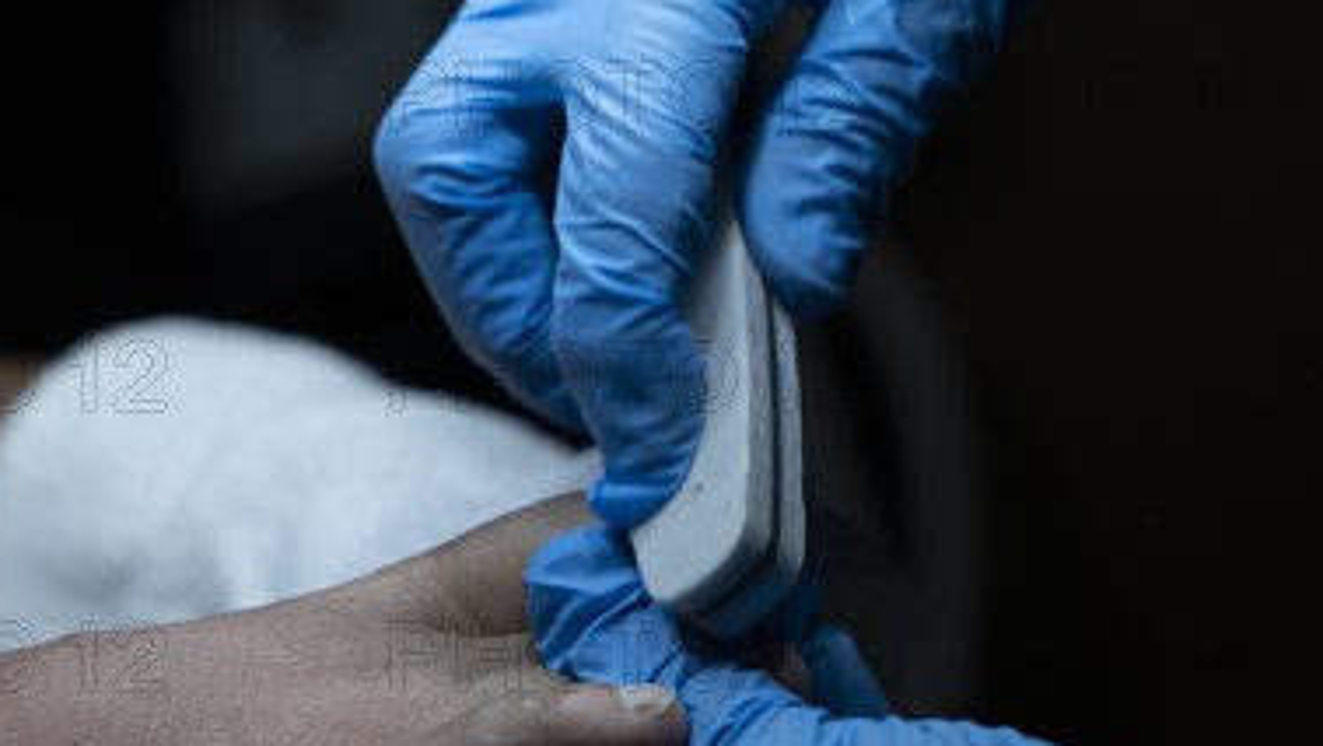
Estimate how far from the lens the white nail file is. Reply in plain English. -> That's 49.0 centimeters.
how far away is point (1289, 194) from the camera in this shot
Reply in plain English. -> It's roughly 63.2 centimeters from the lens.
depth from camera for point (1174, 744)
Reply in plain English. -> Looks like 59.8 centimeters.
Find the depth of point (1230, 26). Reply in plain English. -> Approximately 65.1 centimeters.
